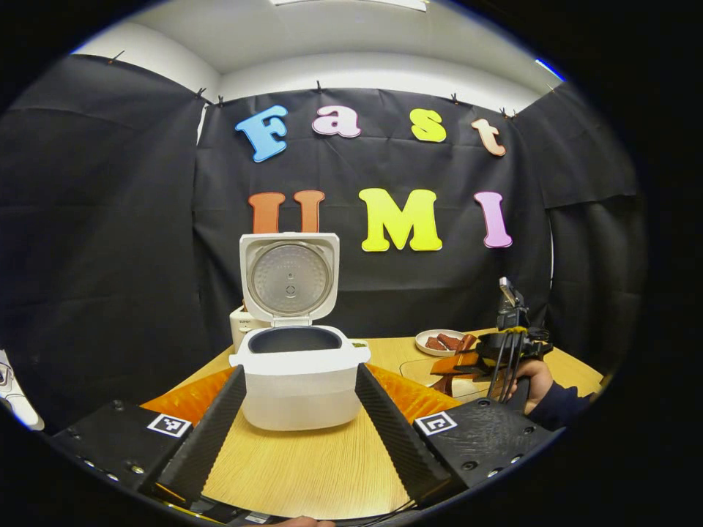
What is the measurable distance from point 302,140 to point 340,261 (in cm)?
64.5

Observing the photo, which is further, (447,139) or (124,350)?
(447,139)

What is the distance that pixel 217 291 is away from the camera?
85.6cm

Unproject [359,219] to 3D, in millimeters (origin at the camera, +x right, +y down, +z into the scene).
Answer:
(38, -199, 931)

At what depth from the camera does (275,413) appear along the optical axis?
276 millimetres

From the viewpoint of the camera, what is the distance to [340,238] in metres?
0.923

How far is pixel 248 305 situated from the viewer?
0.498 m

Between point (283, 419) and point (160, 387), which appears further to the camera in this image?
point (160, 387)

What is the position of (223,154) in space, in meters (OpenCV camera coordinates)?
(-0.562, -0.585, 0.855)

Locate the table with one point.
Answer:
(308, 461)

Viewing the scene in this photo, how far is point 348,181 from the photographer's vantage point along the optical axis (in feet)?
3.038

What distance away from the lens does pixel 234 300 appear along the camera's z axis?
0.869 m

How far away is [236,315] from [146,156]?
77.6 cm

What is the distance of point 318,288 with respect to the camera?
55.1 centimetres

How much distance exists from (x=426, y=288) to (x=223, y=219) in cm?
90.1

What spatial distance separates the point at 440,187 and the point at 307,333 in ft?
2.855

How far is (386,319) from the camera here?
0.920m

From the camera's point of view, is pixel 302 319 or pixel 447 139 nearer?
pixel 302 319

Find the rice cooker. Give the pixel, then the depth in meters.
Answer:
(295, 378), 0.275 meters
